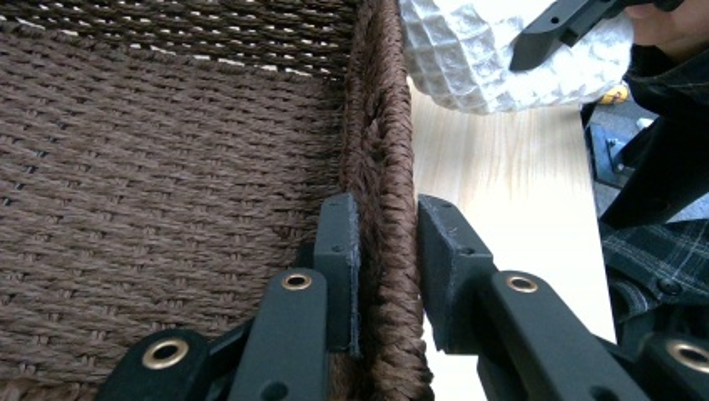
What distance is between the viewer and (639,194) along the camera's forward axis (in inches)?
17.18

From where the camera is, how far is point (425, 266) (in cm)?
8.8

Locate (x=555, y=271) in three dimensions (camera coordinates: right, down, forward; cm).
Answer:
(13.1, 4.6, 23.5)

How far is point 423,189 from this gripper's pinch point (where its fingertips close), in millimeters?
150

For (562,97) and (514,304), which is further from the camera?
(562,97)

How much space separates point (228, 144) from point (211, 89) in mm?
54

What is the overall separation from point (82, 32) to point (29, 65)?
1.80 inches

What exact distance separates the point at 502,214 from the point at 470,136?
0.08 m

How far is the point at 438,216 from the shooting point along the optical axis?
3.59 inches

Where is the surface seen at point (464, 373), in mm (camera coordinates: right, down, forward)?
(57, 91, 190)

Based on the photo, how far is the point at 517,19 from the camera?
0.462 ft

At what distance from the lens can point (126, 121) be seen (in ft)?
0.81

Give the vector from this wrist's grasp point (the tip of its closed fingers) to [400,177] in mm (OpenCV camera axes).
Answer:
(3, -14, -17)

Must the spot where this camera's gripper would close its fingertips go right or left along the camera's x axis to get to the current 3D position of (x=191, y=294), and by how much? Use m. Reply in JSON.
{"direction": "left", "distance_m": 0.095}

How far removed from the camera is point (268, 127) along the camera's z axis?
25.8 centimetres

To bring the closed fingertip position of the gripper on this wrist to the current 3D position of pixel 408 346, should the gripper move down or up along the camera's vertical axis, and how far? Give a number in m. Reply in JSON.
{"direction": "down", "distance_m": 0.022}

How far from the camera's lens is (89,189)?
0.22 meters

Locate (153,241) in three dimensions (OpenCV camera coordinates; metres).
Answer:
(-0.114, 0.023, 0.204)

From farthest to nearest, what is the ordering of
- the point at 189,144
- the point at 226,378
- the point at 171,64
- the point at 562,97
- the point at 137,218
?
the point at 171,64
the point at 189,144
the point at 137,218
the point at 562,97
the point at 226,378

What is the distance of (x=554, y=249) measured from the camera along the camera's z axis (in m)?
0.24

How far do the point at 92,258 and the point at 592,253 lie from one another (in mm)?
311

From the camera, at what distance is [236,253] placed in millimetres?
205

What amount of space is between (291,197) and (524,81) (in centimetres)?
14.4

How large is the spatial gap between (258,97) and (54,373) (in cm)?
20.0

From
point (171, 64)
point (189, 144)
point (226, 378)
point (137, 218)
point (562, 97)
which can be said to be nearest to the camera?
point (226, 378)

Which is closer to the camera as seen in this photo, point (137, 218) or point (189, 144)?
point (137, 218)

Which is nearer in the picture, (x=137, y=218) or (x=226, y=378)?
(x=226, y=378)
